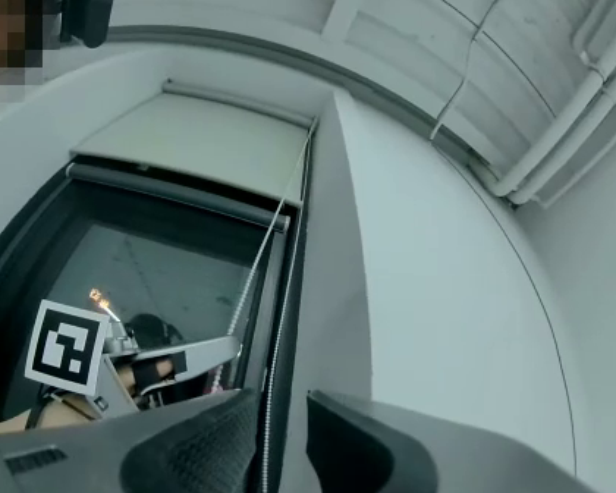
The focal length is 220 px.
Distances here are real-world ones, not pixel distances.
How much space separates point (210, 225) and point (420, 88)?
120.5cm

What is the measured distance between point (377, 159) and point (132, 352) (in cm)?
57.6

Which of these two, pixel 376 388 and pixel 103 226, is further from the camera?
pixel 103 226

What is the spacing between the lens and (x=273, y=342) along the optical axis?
0.408 m

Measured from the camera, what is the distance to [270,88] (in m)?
0.932

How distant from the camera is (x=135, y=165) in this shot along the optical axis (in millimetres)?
503

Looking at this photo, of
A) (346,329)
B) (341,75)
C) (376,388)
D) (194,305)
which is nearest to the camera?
(376,388)

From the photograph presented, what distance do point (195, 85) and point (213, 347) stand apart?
119.2 centimetres

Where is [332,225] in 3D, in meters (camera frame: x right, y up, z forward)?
(0.045, 0.039, 0.413)

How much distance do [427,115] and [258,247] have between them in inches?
55.12

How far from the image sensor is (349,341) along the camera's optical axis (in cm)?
23.0

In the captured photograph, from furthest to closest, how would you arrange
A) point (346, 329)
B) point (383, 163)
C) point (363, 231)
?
point (383, 163) → point (363, 231) → point (346, 329)

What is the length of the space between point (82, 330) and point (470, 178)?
1.617 m

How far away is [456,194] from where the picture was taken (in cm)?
72.2

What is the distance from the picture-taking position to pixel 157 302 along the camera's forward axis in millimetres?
373

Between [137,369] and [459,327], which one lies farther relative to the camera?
[459,327]

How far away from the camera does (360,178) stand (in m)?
0.397

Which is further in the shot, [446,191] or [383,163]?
[446,191]

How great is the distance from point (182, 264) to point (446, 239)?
22.46 inches

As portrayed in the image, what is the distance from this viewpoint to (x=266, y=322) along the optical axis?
0.437 m

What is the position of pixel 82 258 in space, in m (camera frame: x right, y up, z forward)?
(-0.501, -0.012, 0.349)

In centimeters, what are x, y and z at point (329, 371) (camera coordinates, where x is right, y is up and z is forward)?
(2.9, -15.1, 24.5)

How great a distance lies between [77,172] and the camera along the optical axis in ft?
1.376
